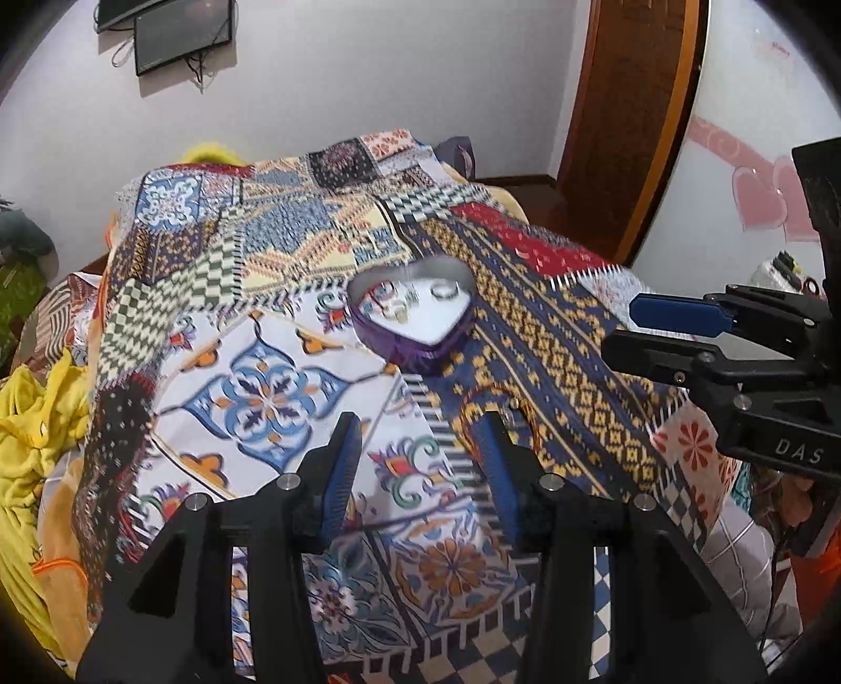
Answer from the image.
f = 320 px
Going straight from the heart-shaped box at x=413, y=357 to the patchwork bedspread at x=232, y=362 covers 13 cm.
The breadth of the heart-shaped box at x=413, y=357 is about 9 cm.
